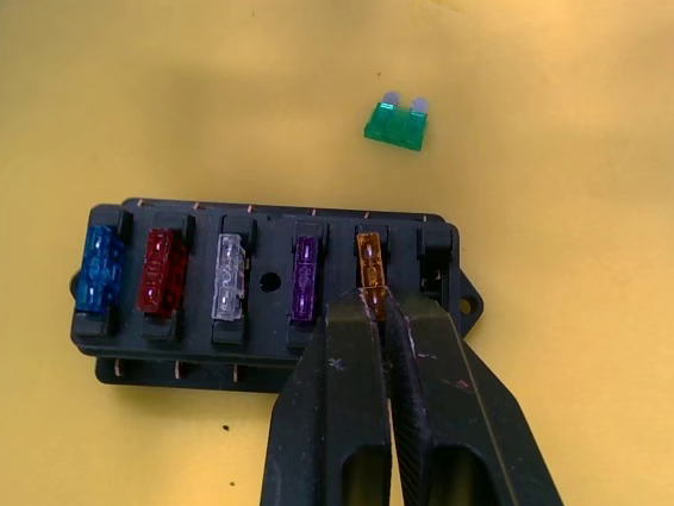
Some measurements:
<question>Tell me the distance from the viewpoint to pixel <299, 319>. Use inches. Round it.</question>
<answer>I'd say 4 inches.</answer>
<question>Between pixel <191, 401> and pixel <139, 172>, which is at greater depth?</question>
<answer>I'd go with pixel <139, 172>.</answer>
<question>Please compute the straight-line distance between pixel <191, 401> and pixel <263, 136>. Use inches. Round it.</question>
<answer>It comes to 3 inches.</answer>
